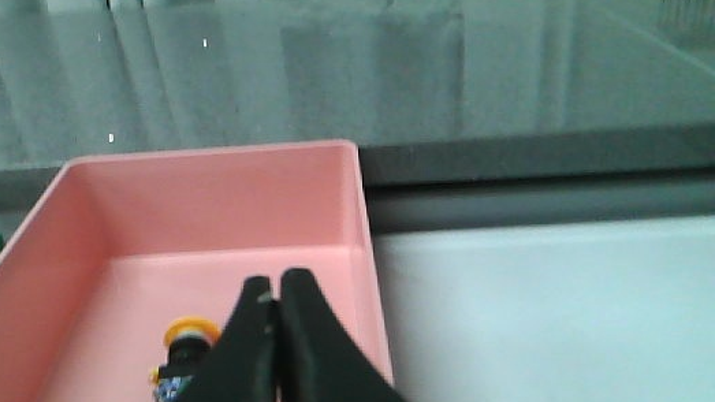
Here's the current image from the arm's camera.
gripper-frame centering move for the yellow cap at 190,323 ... left by 6 cm and down by 21 cm
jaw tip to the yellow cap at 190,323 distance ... 36 cm
